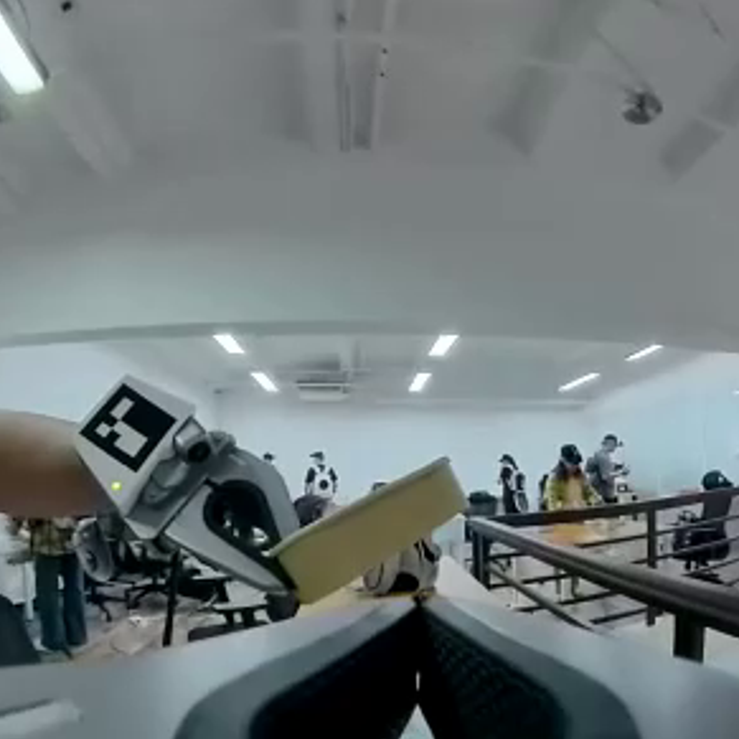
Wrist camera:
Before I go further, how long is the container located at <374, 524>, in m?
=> 0.145 metres
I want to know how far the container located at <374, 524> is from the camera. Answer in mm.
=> 268 millimetres
